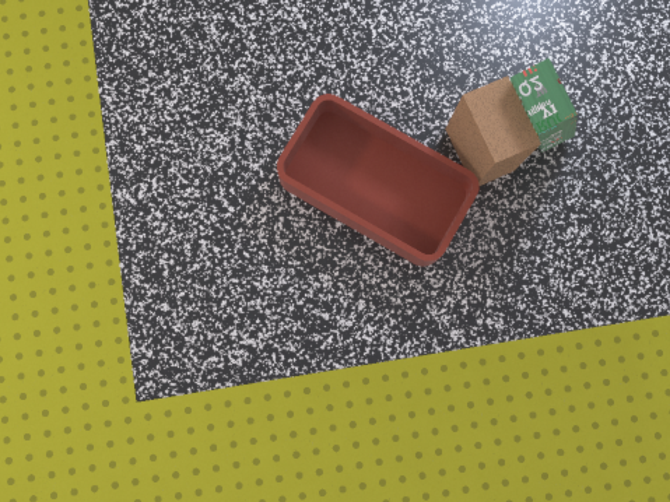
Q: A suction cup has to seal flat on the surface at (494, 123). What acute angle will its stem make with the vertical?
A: 0 deg
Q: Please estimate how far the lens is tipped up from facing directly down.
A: 8 deg
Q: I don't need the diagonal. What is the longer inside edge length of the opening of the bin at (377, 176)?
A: 18.6 centimeters
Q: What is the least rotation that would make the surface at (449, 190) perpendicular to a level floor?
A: 90 deg
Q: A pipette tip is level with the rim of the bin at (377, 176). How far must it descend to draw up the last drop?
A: 3.8 centimeters
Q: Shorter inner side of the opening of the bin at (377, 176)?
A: 9.5 centimeters
